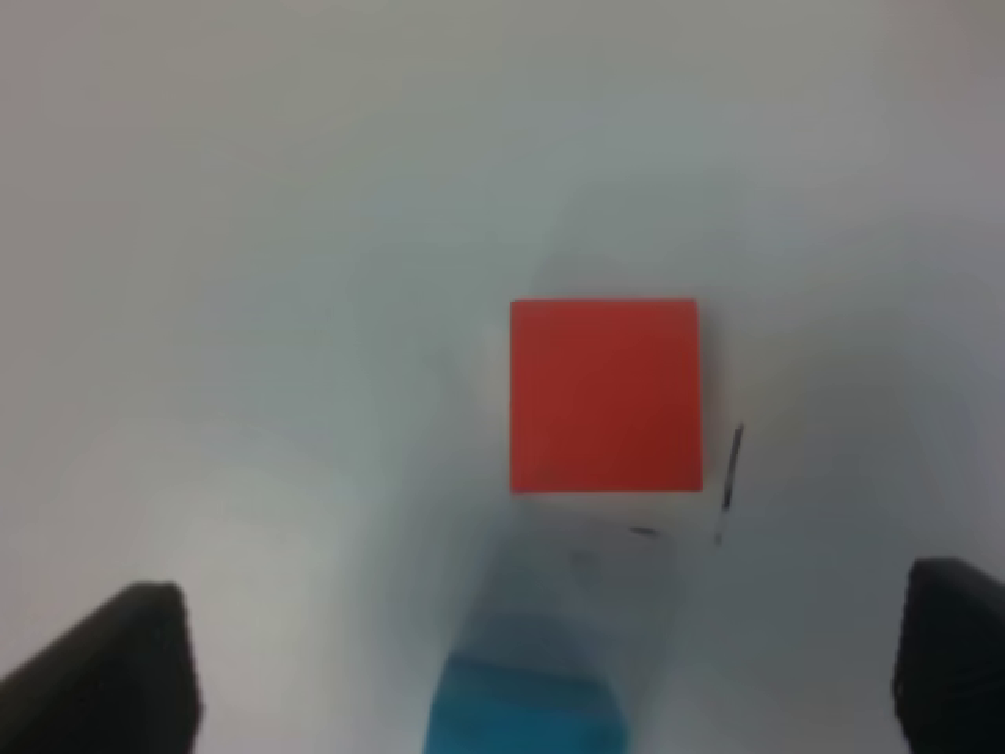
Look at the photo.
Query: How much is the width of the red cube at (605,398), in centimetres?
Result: 3.9 cm.
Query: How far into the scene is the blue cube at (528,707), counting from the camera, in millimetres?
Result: 190 mm.
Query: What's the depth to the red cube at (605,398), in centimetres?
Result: 19.4 cm.
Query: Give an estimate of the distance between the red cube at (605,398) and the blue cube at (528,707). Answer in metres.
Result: 0.063 m.
